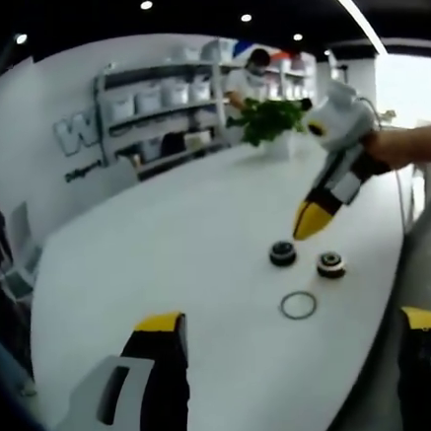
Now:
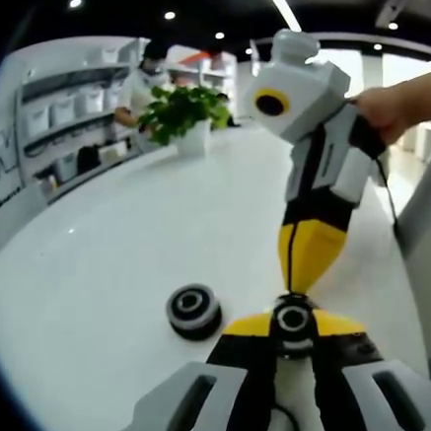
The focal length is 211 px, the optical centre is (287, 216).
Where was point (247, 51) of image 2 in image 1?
[325, 53]
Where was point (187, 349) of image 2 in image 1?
[278, 270]
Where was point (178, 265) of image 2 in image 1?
[273, 233]
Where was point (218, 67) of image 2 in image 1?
[298, 67]
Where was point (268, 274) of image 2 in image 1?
[323, 243]
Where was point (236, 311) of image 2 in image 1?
[303, 257]
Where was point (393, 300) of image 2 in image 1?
[383, 268]
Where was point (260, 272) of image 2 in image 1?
[319, 242]
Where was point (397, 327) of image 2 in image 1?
[379, 280]
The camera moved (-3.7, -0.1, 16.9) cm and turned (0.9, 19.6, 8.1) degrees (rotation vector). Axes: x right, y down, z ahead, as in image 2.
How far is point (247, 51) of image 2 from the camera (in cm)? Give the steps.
Same point in image 1: (325, 53)
Lens distortion: too large to triangulate
Depth by eye ~ 378.2 cm
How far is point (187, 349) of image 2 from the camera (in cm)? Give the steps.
Same point in image 1: (278, 270)
Lens distortion: too large to triangulate
Depth by eye ~ 11.5 cm
